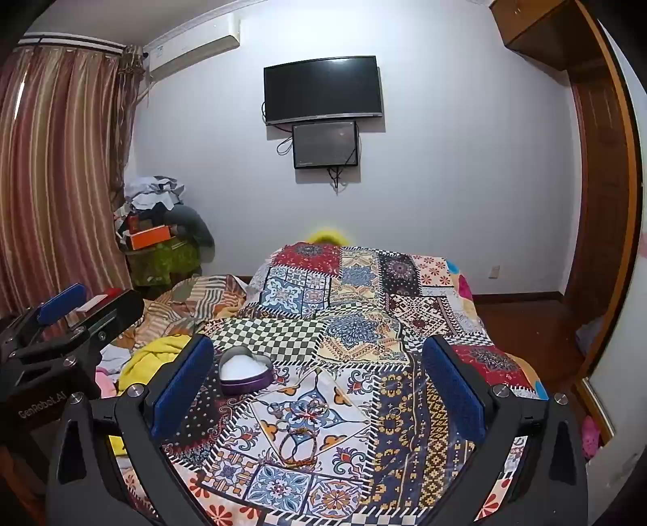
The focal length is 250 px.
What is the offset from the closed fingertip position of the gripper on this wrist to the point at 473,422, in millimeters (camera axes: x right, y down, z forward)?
(53, 16, -69)

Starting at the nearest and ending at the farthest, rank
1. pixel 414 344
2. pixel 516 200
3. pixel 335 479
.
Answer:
pixel 335 479
pixel 414 344
pixel 516 200

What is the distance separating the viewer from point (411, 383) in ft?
1.174

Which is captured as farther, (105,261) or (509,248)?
(509,248)

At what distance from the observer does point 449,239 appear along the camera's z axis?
1.504 m

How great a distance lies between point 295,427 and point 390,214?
56.37 inches

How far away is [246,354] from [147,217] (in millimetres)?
1430

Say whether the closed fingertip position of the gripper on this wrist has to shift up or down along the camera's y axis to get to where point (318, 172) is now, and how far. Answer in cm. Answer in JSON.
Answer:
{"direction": "up", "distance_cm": 63.3}

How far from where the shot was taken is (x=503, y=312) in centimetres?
146.3

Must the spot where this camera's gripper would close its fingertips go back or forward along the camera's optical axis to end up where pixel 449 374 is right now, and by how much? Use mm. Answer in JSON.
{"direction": "back", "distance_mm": 43}

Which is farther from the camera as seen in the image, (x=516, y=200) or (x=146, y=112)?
(x=146, y=112)

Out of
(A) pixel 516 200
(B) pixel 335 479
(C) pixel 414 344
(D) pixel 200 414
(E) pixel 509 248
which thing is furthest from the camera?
(E) pixel 509 248

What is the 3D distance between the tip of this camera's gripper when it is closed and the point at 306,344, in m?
0.340

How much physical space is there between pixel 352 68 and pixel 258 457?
1742 millimetres

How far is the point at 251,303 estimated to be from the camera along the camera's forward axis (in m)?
0.736

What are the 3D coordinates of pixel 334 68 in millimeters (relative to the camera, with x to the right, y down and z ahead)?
(114, -1218, 1176)

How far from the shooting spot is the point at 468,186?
1348 millimetres

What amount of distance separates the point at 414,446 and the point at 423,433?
0.037 m

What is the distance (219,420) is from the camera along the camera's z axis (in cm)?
30.1

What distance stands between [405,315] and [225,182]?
1487mm

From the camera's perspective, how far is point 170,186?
1466mm

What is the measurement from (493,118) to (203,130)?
2.048 m

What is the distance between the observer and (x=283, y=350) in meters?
0.458

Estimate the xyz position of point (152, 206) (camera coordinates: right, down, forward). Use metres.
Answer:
(-1.080, -0.402, 1.370)

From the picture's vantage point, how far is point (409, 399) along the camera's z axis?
1.110 ft

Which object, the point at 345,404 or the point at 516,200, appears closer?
the point at 345,404

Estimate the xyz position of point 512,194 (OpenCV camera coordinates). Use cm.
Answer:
(136.8, -50.8, 128.2)
